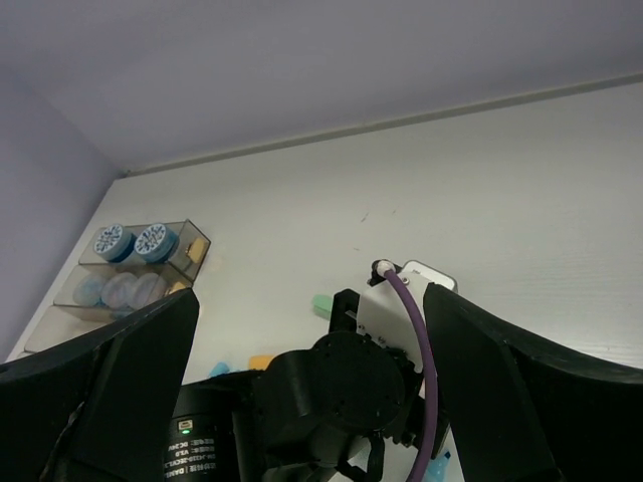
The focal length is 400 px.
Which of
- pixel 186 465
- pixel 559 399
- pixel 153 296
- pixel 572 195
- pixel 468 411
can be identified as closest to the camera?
pixel 559 399

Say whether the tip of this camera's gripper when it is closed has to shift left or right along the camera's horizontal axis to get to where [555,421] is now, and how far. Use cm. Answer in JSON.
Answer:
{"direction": "right", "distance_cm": 4.4}

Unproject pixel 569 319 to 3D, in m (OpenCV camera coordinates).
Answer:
(0.249, 0.077, 0.399)

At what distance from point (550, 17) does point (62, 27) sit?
2.497ft

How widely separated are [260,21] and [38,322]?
2.147ft

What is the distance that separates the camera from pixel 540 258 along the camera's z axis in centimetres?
44.6

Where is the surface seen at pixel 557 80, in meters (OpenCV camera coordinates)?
(0.349, -0.244, 0.586)

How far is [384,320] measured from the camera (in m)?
0.270

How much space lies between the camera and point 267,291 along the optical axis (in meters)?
0.568

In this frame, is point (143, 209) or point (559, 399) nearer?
point (559, 399)

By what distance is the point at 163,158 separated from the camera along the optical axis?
0.900 metres

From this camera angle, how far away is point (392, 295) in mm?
269

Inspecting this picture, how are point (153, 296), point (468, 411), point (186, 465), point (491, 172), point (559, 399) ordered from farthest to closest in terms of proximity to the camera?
point (153, 296) → point (491, 172) → point (186, 465) → point (468, 411) → point (559, 399)

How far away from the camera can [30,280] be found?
772 millimetres

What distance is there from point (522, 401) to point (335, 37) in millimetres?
622

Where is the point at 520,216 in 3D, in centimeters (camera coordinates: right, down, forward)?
(24.2, -3.4, 48.4)

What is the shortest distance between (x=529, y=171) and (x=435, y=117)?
0.634ft

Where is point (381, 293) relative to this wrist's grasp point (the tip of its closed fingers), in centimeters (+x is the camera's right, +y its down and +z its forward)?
(4.5, 1.5, 12.5)

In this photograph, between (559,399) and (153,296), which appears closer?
(559,399)

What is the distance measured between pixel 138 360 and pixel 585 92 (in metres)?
0.673

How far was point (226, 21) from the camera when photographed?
23.86 inches

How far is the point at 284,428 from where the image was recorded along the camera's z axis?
0.642 feet

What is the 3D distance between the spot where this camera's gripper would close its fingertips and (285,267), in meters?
0.435

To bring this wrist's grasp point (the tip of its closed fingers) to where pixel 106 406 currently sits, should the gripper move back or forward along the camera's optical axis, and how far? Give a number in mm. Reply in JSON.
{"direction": "back", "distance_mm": 62}

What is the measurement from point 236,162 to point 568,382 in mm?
775

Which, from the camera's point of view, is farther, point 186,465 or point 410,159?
point 410,159

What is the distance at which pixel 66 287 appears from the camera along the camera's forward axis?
0.671 meters
